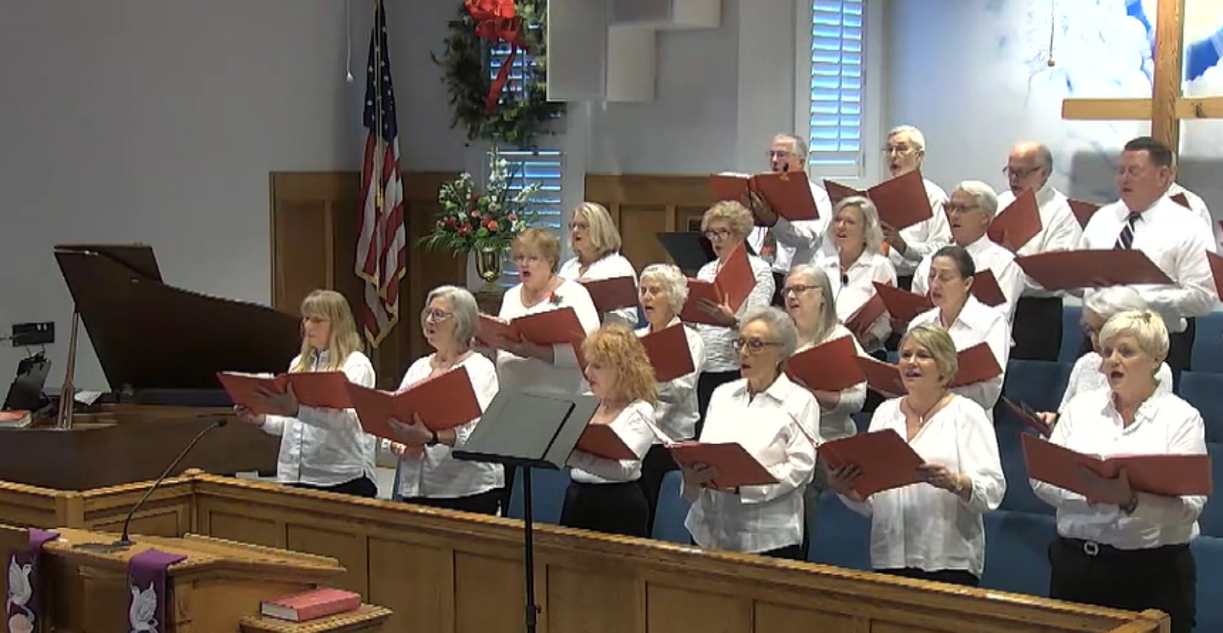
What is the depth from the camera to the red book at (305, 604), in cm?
370.1
